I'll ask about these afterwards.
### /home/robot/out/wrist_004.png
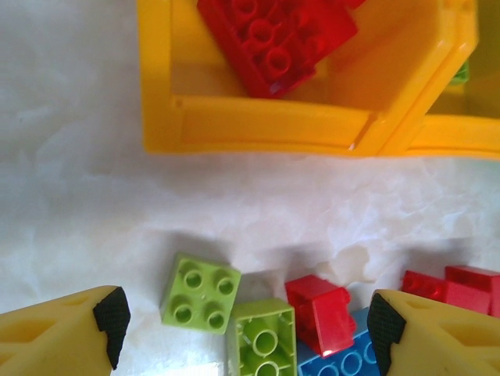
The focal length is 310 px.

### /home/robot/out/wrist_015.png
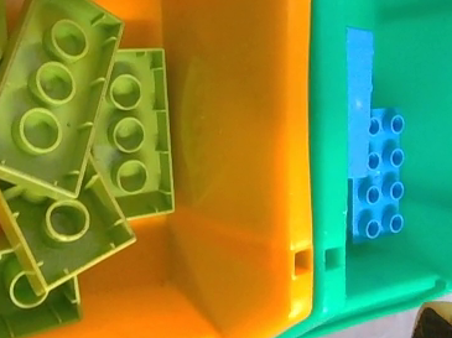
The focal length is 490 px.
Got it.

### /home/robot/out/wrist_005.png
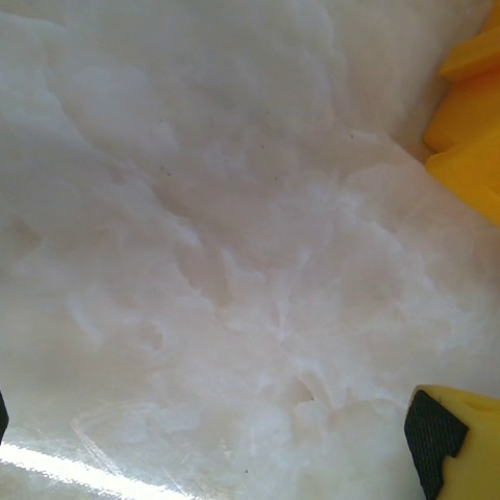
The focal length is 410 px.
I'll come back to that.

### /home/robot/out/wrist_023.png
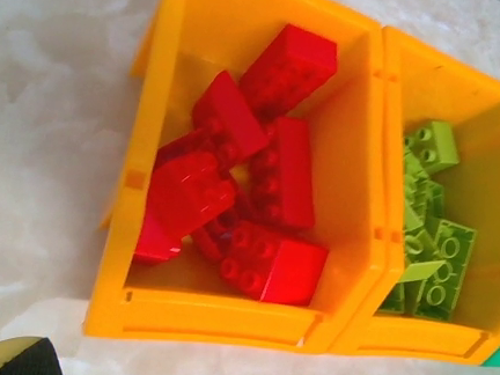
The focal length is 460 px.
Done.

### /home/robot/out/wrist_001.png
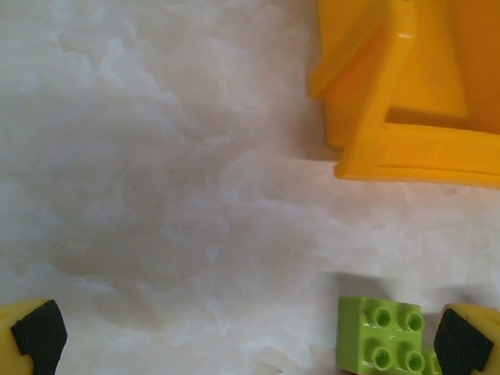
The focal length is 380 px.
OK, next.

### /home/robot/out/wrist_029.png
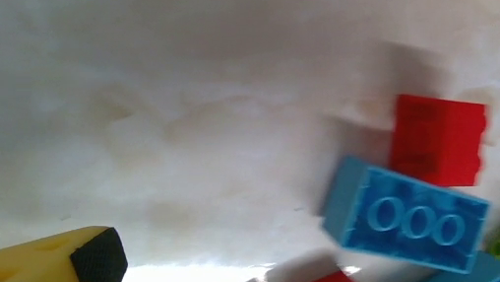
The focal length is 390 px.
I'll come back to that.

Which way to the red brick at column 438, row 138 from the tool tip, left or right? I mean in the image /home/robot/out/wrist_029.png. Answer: right
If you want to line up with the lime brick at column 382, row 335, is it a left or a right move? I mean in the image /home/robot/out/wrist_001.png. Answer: Right, I think.
